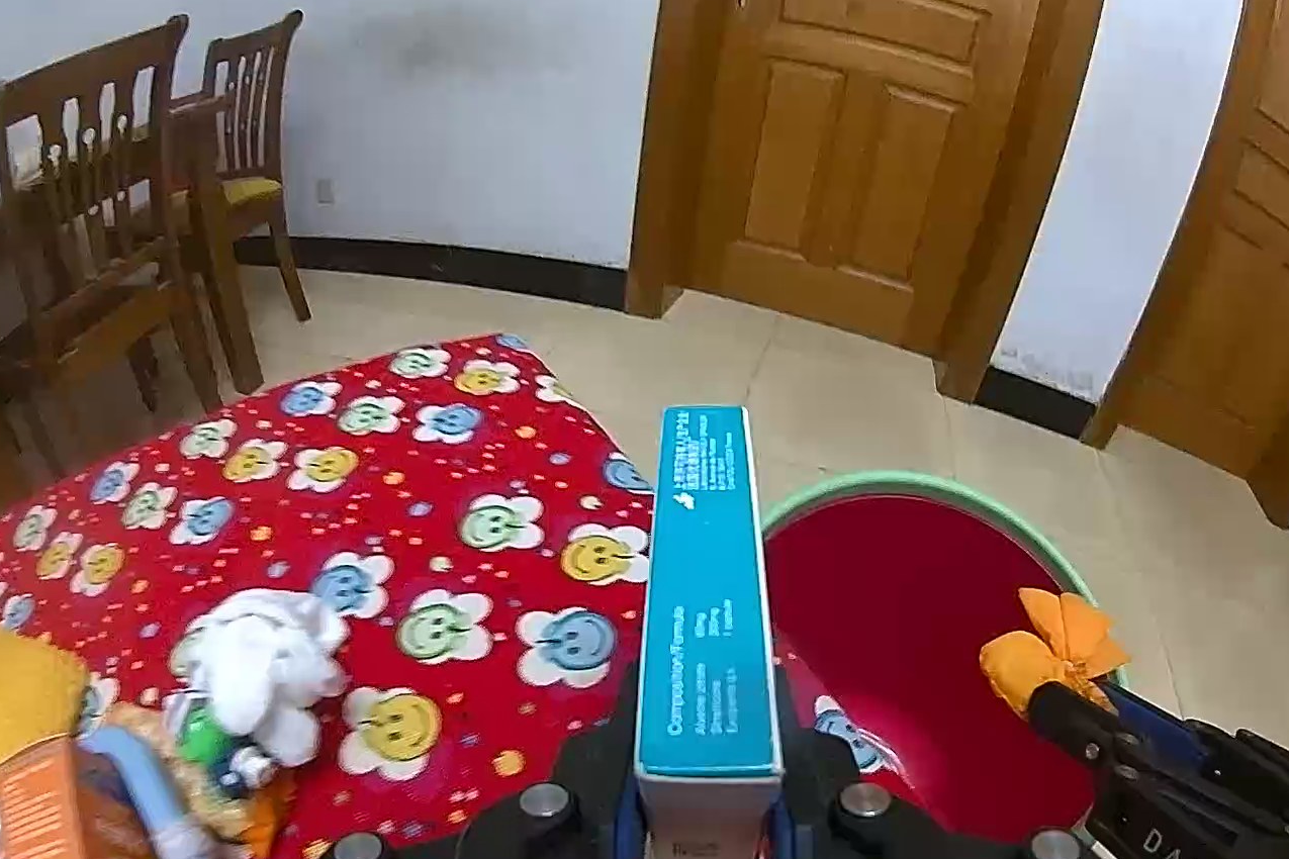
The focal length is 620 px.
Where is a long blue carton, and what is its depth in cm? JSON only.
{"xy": [707, 700], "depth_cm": 8.2}
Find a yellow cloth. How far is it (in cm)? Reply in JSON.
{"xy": [1072, 650], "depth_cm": 21.2}
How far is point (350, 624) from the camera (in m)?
0.214
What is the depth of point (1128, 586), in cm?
113.9
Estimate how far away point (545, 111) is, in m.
1.312
